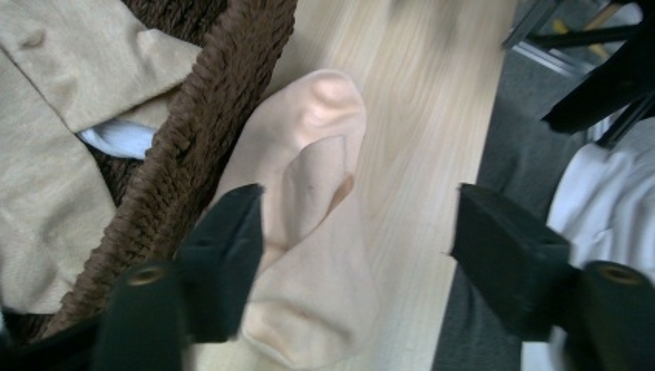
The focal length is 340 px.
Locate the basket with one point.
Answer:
[209, 132]

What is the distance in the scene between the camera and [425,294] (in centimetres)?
22.5

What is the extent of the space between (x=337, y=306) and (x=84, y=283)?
0.415ft

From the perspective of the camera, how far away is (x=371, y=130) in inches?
9.59

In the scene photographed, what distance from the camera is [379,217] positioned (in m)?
0.230

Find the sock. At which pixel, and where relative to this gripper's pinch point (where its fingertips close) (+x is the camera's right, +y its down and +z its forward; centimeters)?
(309, 232), offset (-1.9, 1.7, 6.3)

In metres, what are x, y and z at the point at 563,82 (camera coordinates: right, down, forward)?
(0.801, -0.351, 1.131)

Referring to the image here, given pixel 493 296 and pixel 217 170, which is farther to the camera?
pixel 217 170

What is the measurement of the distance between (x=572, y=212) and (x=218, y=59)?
1.152ft

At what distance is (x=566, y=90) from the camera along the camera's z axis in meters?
1.129

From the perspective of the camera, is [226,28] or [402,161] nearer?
[226,28]

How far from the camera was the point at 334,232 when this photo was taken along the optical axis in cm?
18.2

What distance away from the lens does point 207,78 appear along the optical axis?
0.106 metres

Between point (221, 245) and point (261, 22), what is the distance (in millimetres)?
108

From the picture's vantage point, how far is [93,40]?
0.176 metres

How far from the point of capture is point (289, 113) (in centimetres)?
22.0

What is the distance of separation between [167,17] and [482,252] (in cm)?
23.4

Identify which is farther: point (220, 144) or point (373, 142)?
point (373, 142)

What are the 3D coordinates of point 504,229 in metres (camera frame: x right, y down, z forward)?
(0.040, 0.010, 0.075)
